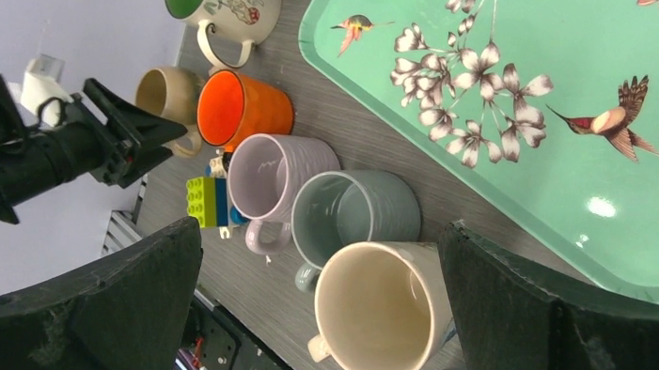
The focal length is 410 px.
Prompt: If someone wants the gripper to touch the handle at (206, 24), which way, right or left, should they move it in the camera's view?
A: left
B: right
Response: A

Prompt: Suppose the image is mirrored top-to-bottom; is the orange mug then positioned lower in it than the handle?
A: no
B: yes
Response: A

Prompt: If air were blown at the handle from the outside inward toward the photo's middle, which way would the handle be pushed, left or right?
A: right
B: left
Response: A

